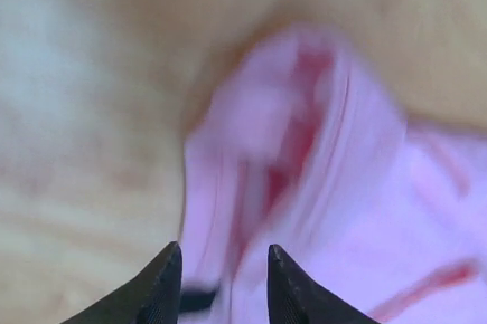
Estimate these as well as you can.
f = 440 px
### how far left-right is the pink cloth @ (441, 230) relative to the hand
Answer in a sentence.
It comes to 10.6 centimeters to the right.

### How much approach distance remains between the fingertips and the pink cloth? Tell me briefly.
4.4 centimeters in the pointing direction.

